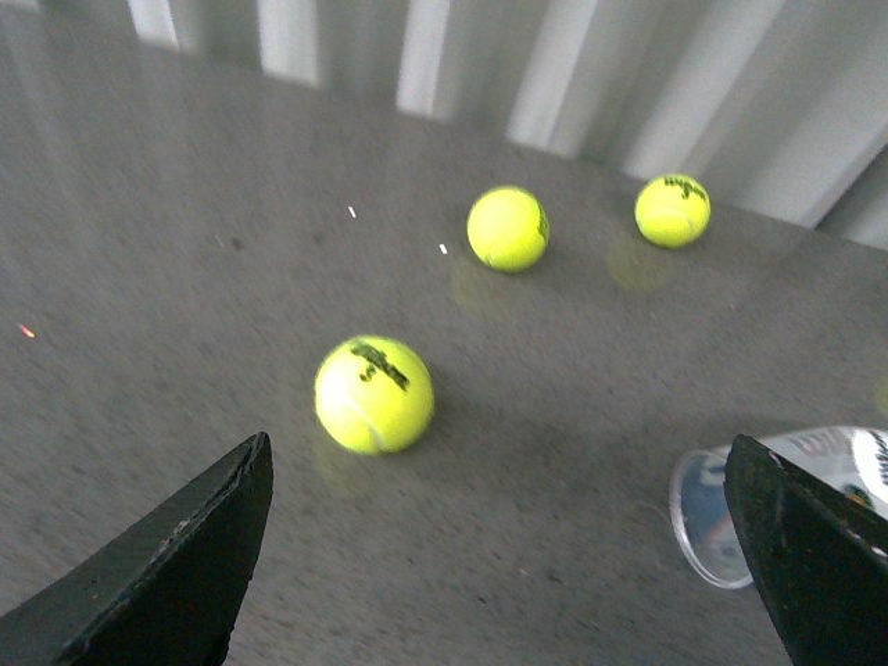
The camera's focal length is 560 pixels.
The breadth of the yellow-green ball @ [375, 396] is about 67 mm.
